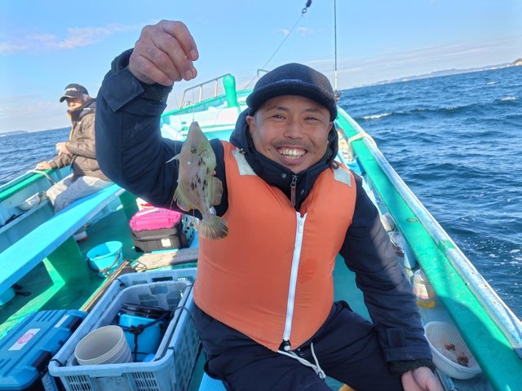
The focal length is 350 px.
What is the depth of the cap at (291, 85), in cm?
78.5
